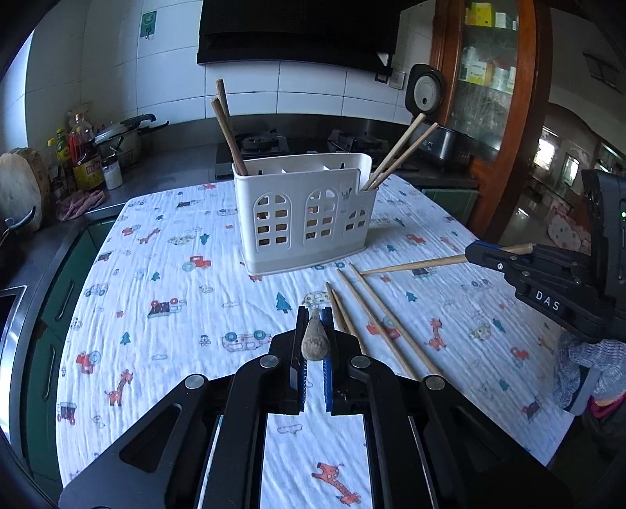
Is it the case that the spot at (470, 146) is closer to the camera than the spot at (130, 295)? No
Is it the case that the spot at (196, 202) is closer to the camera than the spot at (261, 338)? No
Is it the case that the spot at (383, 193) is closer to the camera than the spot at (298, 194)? No
